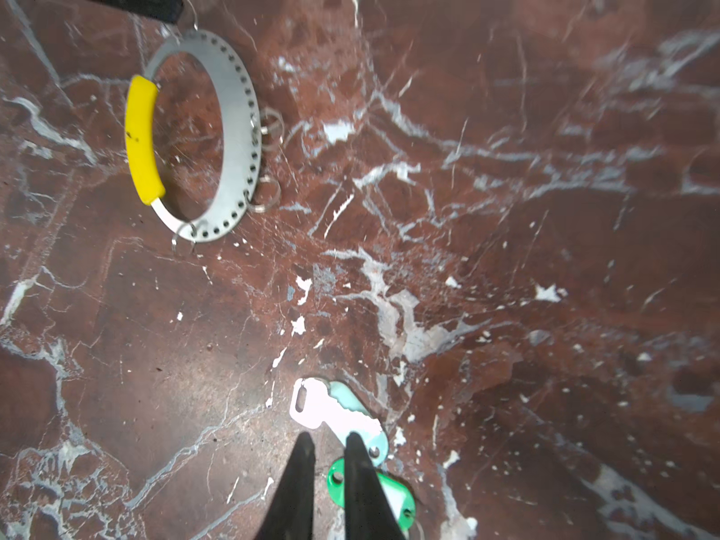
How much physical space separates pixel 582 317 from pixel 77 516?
32.6 cm

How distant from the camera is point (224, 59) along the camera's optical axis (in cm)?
21.5

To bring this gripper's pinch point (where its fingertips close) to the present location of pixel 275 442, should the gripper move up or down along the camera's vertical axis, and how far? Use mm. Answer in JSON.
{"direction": "down", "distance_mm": 45}

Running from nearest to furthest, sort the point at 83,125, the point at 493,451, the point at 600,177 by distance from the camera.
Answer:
the point at 493,451
the point at 600,177
the point at 83,125

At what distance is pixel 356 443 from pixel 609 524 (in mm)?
161

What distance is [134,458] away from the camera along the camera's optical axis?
178 mm

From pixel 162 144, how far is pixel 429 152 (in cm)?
19.5

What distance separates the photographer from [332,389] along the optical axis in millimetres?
176

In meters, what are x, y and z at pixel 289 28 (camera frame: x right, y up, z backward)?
(-0.054, 0.169, -0.224)

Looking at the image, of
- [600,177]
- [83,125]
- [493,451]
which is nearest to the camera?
[493,451]

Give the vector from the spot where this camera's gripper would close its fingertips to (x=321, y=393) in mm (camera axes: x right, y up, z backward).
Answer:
(-11, -16, -82)

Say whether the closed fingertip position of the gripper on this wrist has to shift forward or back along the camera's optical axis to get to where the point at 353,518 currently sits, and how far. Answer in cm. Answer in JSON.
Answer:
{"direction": "back", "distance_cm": 2.8}

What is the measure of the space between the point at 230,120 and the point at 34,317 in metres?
0.200

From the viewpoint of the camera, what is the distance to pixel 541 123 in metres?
0.199

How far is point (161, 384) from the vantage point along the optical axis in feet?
0.608

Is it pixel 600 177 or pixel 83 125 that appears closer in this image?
pixel 600 177

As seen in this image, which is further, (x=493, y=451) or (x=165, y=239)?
(x=165, y=239)

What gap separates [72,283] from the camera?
0.661 feet

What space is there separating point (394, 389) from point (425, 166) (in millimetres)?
129

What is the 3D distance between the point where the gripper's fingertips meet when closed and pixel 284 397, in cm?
9.6

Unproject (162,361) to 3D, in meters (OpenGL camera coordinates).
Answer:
(-0.132, -0.057, -0.188)

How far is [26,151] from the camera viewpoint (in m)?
0.224

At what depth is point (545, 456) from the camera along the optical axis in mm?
168

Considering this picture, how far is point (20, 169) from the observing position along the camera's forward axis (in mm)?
221

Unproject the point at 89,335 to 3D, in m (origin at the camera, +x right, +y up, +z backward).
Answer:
(-0.192, -0.044, -0.194)

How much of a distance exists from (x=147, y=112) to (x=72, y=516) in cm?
26.0

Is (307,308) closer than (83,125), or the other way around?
(307,308)
